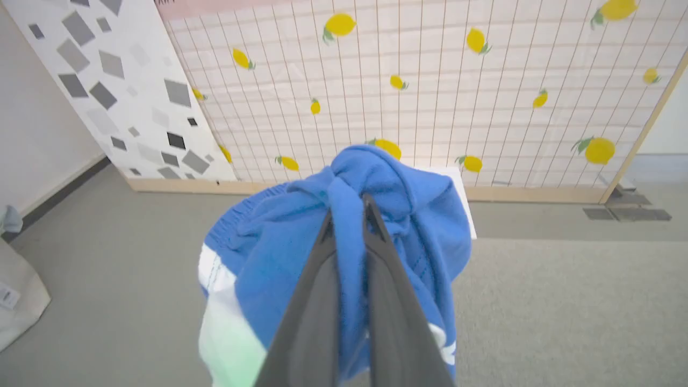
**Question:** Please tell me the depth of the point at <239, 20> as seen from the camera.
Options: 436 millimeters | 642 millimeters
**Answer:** 642 millimeters

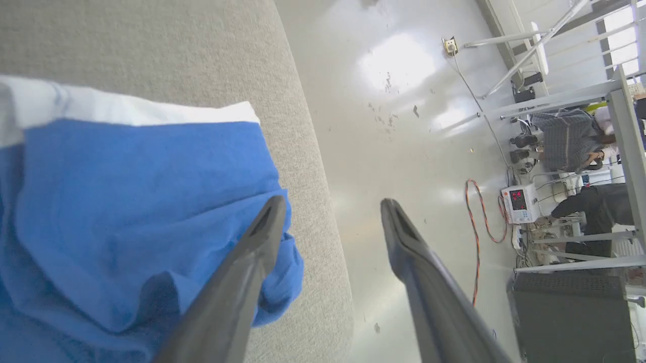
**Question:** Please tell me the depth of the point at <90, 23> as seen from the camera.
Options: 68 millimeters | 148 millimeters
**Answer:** 148 millimeters

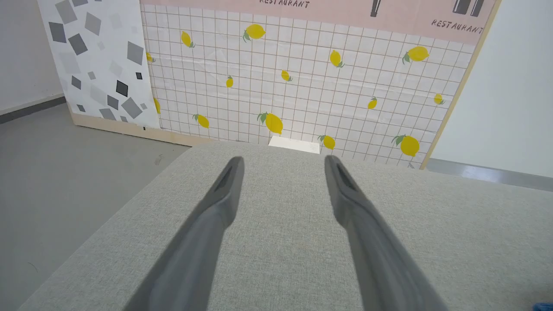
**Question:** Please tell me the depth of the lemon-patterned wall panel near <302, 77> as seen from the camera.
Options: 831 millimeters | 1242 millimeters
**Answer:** 831 millimeters

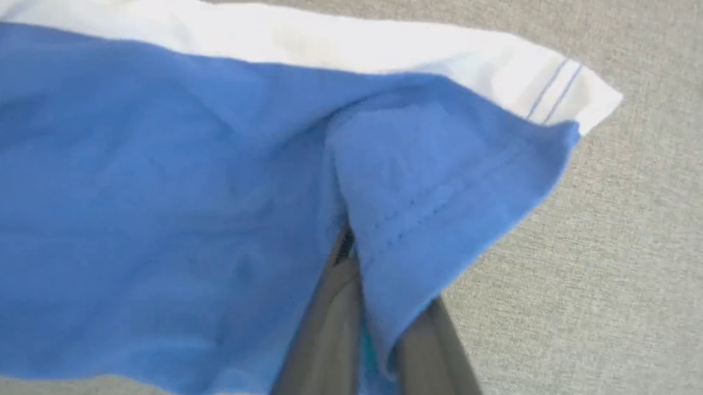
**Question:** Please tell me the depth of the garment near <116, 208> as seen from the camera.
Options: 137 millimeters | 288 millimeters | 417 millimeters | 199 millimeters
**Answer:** 137 millimeters

